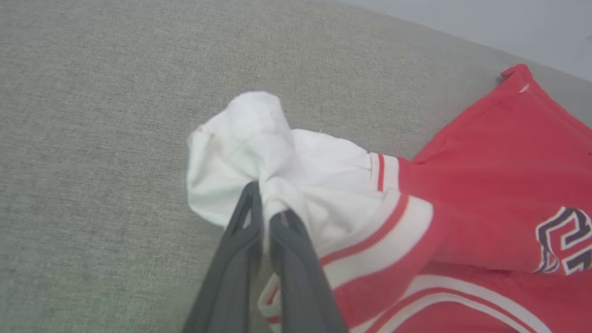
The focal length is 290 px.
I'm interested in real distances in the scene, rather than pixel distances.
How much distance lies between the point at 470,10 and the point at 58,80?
0.696m

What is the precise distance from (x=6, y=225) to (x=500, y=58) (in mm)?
502

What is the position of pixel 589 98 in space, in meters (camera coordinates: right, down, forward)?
(0.402, -0.093, 0.402)

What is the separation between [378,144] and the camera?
0.212 meters

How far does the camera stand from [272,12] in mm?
296

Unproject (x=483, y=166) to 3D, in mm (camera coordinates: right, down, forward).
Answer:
(145, 0, 230)

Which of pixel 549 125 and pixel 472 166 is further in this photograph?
pixel 549 125

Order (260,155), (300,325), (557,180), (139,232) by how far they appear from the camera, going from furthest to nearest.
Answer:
(557,180)
(139,232)
(260,155)
(300,325)

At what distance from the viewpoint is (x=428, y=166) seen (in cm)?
21.4

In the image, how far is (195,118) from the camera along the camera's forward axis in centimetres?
18.1

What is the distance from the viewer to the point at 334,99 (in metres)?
0.229

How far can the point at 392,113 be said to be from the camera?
0.237 metres

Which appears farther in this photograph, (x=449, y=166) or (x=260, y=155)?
(x=449, y=166)

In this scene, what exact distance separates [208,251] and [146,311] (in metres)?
0.037

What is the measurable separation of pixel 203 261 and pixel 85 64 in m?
0.158

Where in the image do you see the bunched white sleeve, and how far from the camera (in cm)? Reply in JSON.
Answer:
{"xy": [249, 137], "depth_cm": 10.5}

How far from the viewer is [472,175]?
222 millimetres

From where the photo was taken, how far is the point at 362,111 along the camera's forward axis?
22.9cm
